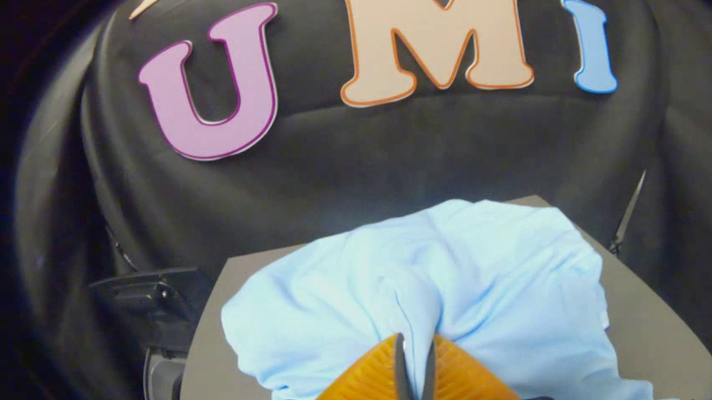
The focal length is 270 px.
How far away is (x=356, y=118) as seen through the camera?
0.427 metres

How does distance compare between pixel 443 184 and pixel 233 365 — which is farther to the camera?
pixel 443 184

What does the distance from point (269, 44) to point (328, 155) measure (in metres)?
0.249

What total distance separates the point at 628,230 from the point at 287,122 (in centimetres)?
113.9

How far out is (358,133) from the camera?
0.443m

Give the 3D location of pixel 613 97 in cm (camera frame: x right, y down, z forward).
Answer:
(53.3, -29.6, 35.9)

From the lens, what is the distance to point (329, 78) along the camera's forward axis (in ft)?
1.266

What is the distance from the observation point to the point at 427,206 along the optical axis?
520 mm

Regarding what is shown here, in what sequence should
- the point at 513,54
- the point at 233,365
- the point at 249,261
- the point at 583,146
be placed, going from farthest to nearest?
the point at 583,146 → the point at 513,54 → the point at 249,261 → the point at 233,365

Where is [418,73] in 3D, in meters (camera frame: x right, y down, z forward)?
(0.082, -0.228, 0.375)

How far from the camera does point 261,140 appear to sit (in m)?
0.452

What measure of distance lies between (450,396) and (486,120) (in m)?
0.468

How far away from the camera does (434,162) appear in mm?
468

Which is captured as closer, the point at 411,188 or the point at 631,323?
the point at 631,323

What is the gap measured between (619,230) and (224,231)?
1.276 metres

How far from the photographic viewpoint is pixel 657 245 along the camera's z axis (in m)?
0.495

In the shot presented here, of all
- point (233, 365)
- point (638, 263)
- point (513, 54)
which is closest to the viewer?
point (233, 365)

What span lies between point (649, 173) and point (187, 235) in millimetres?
1358

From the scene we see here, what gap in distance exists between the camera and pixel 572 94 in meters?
0.375

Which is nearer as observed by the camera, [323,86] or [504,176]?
[323,86]

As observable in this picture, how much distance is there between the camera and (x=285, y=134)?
0.446 m

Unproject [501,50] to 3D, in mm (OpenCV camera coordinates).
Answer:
(216, -297, 343)

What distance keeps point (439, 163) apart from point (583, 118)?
343 millimetres
